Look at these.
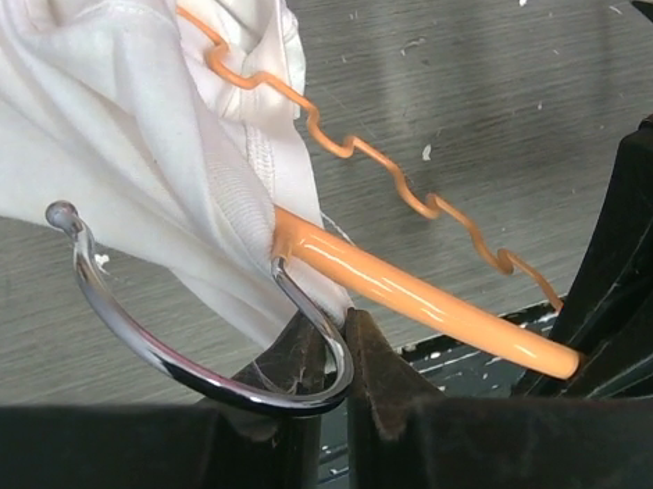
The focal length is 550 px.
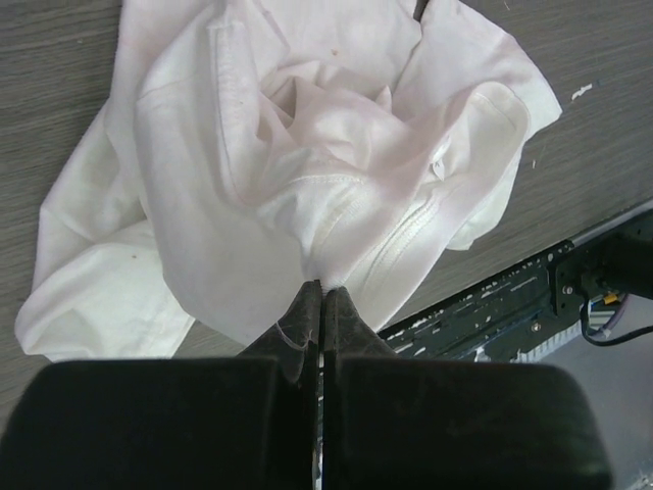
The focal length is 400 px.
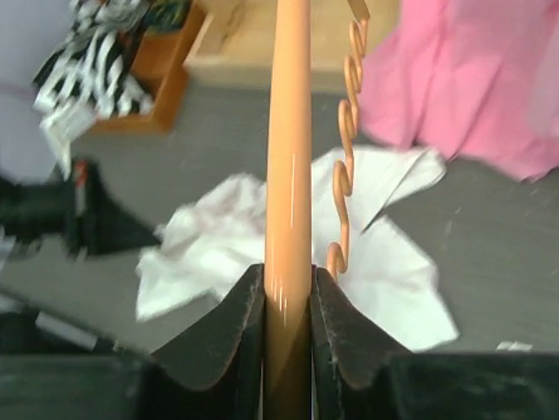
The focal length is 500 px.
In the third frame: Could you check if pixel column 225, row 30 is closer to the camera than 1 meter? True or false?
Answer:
true
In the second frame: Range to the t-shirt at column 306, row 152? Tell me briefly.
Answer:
0.153 meters.
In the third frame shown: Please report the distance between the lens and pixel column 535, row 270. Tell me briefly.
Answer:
Around 0.527 meters.
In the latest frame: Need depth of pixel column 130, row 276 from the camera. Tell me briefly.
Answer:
About 0.753 meters from the camera.
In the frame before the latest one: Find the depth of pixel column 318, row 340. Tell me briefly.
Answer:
Around 0.094 meters.
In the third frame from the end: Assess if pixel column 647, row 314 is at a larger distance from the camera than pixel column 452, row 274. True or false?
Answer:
false
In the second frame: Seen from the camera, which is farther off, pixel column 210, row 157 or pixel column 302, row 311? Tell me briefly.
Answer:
Farther: pixel column 210, row 157
